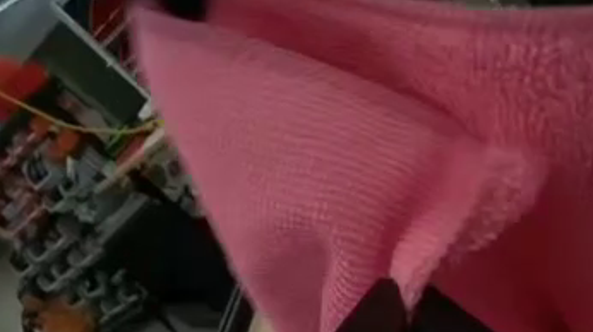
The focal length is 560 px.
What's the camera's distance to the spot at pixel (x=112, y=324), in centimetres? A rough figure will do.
333 centimetres
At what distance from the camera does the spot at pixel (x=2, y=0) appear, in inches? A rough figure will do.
194 inches
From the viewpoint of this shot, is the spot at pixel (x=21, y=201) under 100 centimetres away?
no
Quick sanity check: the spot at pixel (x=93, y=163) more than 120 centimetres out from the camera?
yes
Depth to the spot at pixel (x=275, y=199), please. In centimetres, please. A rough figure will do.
13 centimetres
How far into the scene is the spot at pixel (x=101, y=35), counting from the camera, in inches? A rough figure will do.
200 inches
